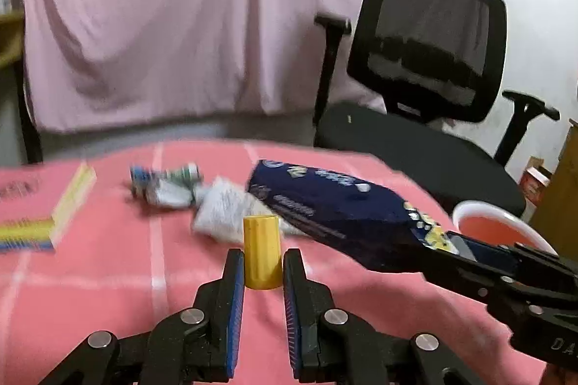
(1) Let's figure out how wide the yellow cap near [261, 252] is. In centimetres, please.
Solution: 1.4 centimetres
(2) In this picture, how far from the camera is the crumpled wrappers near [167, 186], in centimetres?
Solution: 22.7 centimetres
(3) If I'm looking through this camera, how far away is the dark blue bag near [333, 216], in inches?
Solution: 6.0 inches
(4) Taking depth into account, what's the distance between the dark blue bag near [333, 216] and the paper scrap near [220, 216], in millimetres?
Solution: 104 millimetres
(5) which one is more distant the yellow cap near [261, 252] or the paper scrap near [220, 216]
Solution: The paper scrap
